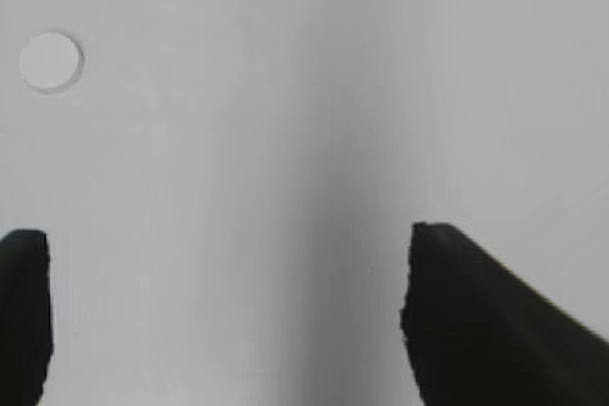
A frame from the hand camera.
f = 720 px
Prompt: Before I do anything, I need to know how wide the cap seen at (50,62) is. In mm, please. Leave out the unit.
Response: 43

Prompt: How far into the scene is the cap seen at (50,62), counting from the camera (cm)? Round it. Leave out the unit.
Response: 47

